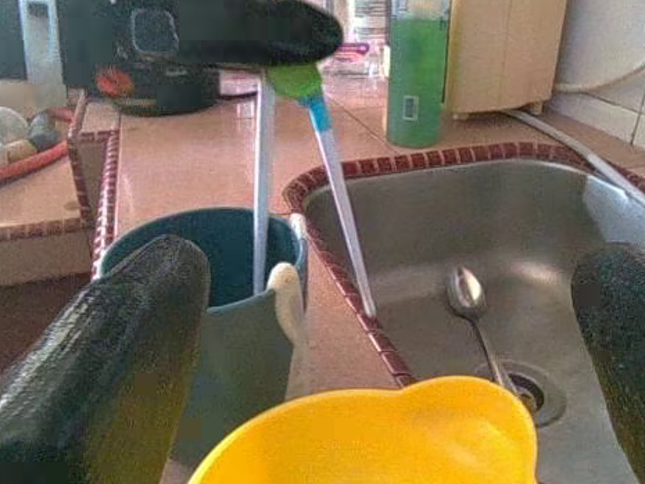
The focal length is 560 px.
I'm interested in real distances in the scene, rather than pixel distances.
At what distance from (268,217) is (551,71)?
53.9cm

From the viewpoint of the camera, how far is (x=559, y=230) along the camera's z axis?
0.59 m

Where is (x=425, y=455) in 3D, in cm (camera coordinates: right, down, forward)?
(3.6, 7.5, 19.5)

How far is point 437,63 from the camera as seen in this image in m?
0.56

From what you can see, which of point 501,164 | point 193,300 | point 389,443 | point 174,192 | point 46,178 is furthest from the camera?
point 46,178

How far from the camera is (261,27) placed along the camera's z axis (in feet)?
0.65

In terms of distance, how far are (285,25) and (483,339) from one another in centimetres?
42.0

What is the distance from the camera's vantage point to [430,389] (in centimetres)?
20.1

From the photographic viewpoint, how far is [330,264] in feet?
1.30

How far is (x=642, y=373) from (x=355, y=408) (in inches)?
5.30

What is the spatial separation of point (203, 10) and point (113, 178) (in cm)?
40.0

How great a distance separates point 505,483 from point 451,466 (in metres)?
0.02

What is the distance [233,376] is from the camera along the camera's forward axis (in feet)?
0.70

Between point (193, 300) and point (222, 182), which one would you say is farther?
point (222, 182)

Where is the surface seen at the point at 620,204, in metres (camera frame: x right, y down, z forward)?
(0.286, -0.036, 0.514)

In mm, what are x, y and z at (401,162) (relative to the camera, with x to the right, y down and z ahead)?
(83, -82, 573)

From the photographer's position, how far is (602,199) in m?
0.54

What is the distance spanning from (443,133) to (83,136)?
417mm

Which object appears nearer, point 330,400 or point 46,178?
point 330,400

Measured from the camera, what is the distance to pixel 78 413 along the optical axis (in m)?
0.06

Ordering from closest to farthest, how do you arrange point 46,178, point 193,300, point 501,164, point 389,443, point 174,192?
point 193,300, point 389,443, point 174,192, point 501,164, point 46,178

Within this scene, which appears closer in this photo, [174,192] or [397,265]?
[174,192]

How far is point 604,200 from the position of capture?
53.5cm
